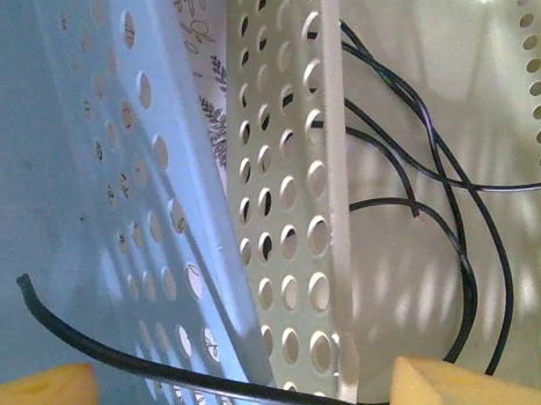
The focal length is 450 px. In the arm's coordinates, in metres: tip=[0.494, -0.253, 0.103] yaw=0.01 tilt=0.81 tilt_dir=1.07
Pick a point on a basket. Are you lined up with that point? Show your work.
Basket: at (490, 26)
Where the gripper would land if lowered vertically: (244, 383)
Gap right in the picture ≈ 0.212 m
Gap up in the picture ≈ 0.195 m
Picture right, in the arm's axes = (cos(yaw), sin(yaw)) = (cos(0.01), sin(0.01)) = (1.000, 0.010)
Picture up, in the arm's axes = (-sin(yaw), cos(yaw)) = (-0.010, 1.000)
Move = gap right × picture right + gap up × picture up = 0.212 × (1.000, 0.010) + 0.195 × (-0.010, 1.000) = (0.210, 0.197) m
Target = tip + move = (0.494, -0.253) + (0.210, 0.197) = (0.704, -0.056) m
Distance to move = √(0.210² + 0.197²) = 0.288 m
Lined up (within 0.02 m)? 0.288 ≥ 0.02, so no
